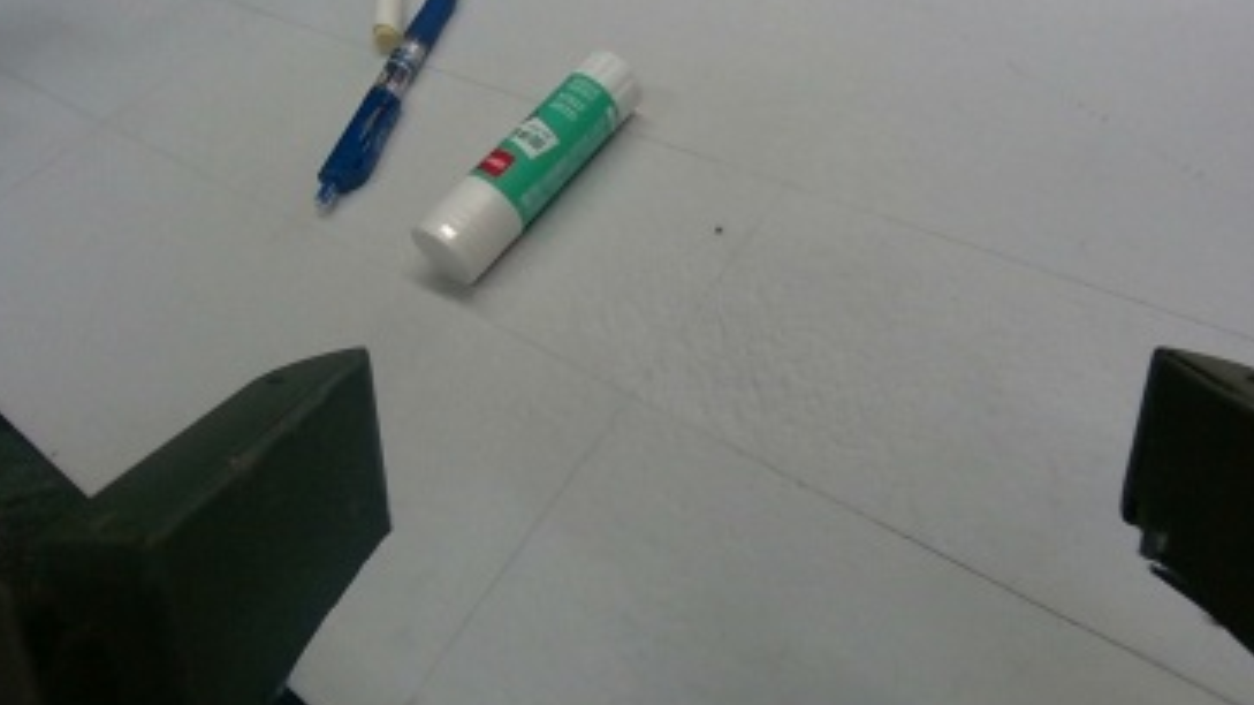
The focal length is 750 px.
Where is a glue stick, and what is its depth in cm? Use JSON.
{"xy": [478, 219], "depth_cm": 23.8}
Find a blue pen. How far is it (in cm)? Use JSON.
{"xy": [350, 164], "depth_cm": 28.4}
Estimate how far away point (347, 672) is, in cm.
18.5
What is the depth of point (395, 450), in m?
0.219
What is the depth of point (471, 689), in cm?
17.8
